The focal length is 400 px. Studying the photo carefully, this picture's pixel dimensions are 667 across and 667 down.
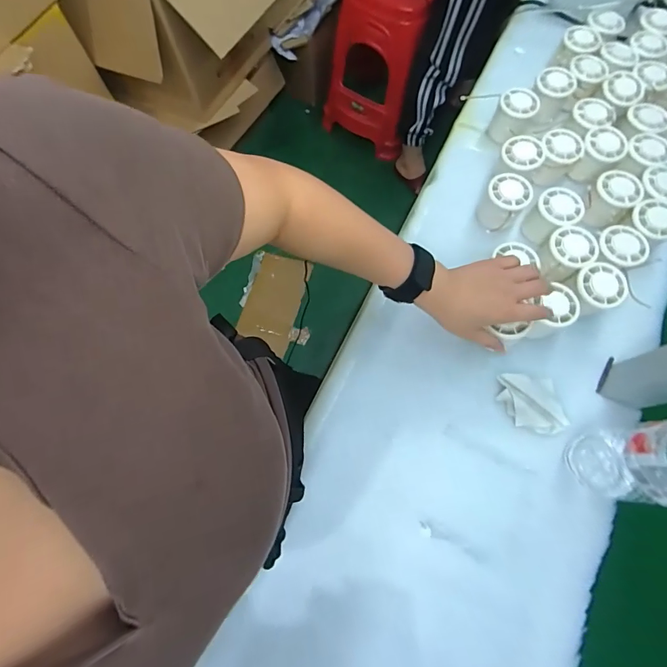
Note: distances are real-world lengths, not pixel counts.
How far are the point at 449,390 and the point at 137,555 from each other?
391mm

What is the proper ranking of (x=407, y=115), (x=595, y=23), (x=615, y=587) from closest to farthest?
(x=595, y=23) → (x=615, y=587) → (x=407, y=115)

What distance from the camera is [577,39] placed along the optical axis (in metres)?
0.602

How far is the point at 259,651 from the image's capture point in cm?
40.5

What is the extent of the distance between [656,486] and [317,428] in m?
0.315

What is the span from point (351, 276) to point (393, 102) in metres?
0.623

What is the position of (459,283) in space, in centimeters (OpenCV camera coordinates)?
(12.9, -5.2, 41.0)

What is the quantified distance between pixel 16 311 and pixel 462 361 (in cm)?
45.5

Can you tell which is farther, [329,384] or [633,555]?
[633,555]

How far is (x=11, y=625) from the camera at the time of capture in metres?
0.145

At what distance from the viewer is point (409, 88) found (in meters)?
1.275

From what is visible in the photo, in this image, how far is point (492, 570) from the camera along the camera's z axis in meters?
0.430

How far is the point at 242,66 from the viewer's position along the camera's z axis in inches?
43.17

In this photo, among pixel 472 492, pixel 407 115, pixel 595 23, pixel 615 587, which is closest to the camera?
pixel 472 492

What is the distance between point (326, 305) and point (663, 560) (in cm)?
104.0

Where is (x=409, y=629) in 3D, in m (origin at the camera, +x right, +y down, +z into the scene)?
(0.074, 0.293, 0.415)

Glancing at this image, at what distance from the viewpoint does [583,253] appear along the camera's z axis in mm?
486

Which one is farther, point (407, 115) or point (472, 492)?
point (407, 115)

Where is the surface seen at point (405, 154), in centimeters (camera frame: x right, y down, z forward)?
(25.9, -64.6, 140.4)

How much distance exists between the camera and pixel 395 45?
120.9 cm

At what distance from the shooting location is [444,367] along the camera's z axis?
49.5 cm

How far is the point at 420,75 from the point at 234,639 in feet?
4.771

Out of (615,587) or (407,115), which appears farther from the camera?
(407,115)
